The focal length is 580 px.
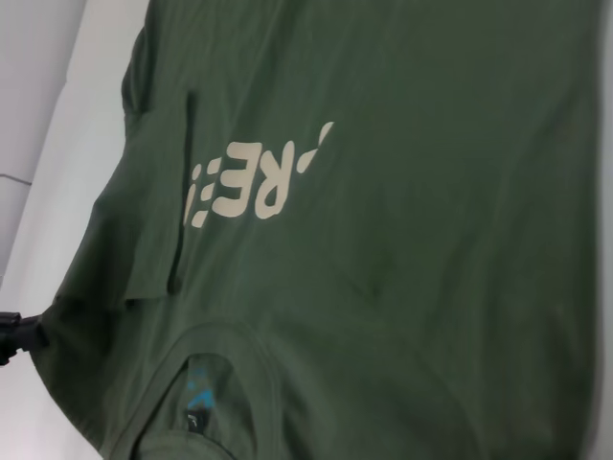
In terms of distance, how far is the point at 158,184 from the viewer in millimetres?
502

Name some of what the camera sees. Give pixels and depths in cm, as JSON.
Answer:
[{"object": "shirt", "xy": [402, 241], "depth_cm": 27.6}]

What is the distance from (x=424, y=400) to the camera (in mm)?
243

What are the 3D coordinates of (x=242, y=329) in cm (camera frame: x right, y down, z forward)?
(-4.2, 5.9, 35.1)

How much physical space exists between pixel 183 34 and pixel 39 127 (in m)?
0.438

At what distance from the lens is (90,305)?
0.509 metres

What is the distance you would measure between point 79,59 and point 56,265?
0.343 metres

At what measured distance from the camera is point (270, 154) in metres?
0.389

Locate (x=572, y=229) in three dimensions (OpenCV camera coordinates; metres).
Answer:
(0.098, -0.001, 0.220)

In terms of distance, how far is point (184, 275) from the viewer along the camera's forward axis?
434 mm

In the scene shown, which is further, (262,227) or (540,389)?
(262,227)

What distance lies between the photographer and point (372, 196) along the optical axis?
300 mm

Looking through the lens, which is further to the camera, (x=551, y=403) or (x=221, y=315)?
(x=221, y=315)

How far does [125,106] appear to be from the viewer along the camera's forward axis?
582mm

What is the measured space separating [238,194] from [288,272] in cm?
9.6

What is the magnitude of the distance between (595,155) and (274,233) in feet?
0.630

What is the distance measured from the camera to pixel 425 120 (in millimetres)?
285

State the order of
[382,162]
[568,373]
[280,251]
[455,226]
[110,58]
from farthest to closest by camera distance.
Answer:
[110,58]
[280,251]
[382,162]
[455,226]
[568,373]
